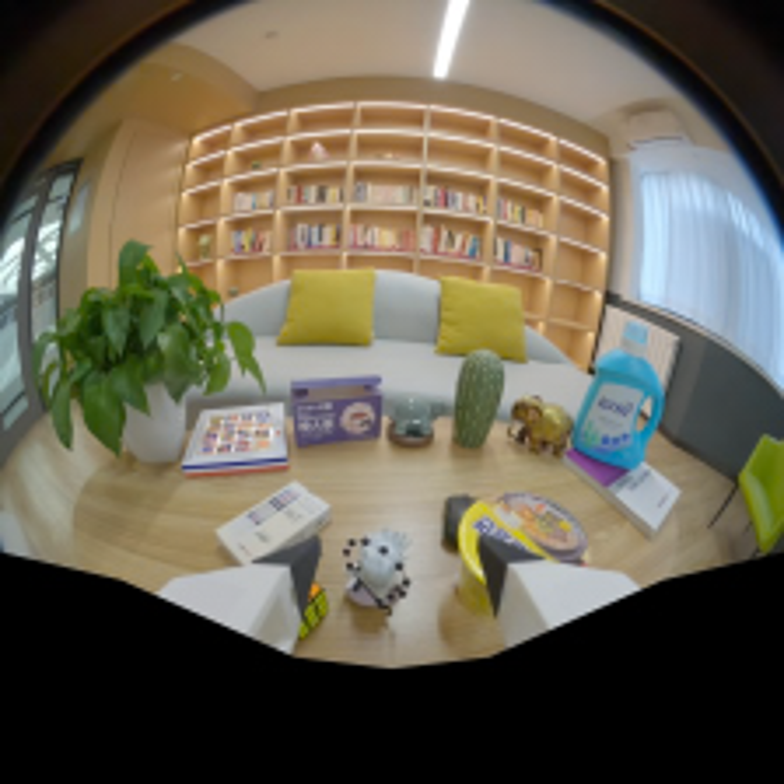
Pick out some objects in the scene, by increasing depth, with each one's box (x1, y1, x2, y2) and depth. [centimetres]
- white spotted figurine: [343, 528, 410, 612]; 22.9 cm
- rubik's cube: [298, 584, 329, 637]; 23.5 cm
- book: [217, 483, 332, 564]; 35.6 cm
- blue detergent bottle: [570, 322, 665, 469]; 46.9 cm
- book: [182, 402, 290, 476]; 48.7 cm
- green cactus ornament: [452, 350, 504, 448]; 50.0 cm
- purple box: [290, 374, 382, 448]; 52.0 cm
- golden elephant figurine: [508, 396, 574, 455]; 52.1 cm
- glass teapot: [392, 396, 444, 438]; 55.1 cm
- yellow pillow: [276, 270, 374, 346]; 122.8 cm
- yellow pillow: [438, 276, 525, 364]; 124.9 cm

